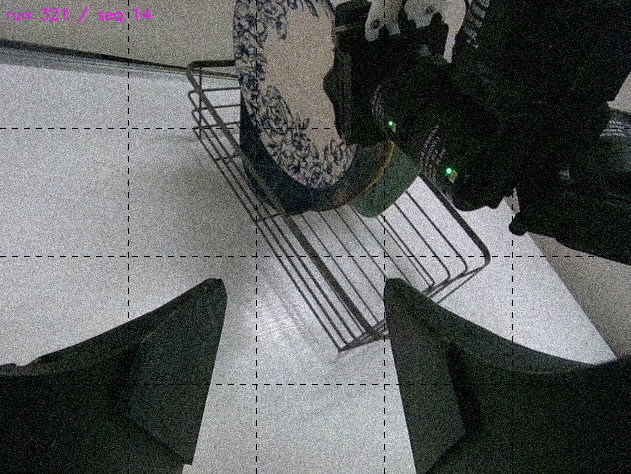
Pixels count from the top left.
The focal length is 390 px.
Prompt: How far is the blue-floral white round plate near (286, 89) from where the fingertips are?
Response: About 31.0 centimeters

